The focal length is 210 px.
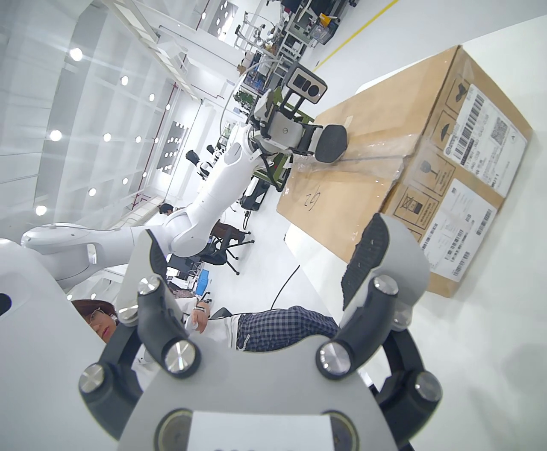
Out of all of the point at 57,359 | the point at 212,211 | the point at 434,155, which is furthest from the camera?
the point at 212,211

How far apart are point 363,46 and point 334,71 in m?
0.588

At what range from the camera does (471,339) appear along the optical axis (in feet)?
0.701

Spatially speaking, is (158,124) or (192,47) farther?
(158,124)

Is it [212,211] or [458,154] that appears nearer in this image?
[458,154]

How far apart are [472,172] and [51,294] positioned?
558mm

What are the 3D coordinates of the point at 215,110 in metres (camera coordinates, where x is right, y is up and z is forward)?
(-1.285, 2.684, 5.038)

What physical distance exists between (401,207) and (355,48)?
320.7 centimetres

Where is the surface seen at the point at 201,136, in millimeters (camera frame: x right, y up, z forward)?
(-1652, 2087, 5145)

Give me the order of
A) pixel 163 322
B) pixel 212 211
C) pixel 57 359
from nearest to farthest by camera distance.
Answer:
pixel 163 322
pixel 57 359
pixel 212 211

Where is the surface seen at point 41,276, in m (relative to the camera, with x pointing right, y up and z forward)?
(-0.331, -0.086, 0.280)

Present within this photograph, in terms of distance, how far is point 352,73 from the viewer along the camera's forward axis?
223.6 centimetres

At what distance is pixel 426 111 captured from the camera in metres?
0.181

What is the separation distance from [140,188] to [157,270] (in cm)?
616.7

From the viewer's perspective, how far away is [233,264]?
3640 millimetres

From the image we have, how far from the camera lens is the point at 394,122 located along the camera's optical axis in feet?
0.712

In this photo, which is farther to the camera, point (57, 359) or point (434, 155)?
point (57, 359)

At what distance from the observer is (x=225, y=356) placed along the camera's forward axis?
0.193 feet

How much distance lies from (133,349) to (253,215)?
12.166ft

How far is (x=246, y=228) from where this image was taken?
12.678ft

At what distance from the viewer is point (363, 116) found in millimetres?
281

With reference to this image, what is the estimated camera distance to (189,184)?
5.167 m

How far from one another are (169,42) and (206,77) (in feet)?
3.669
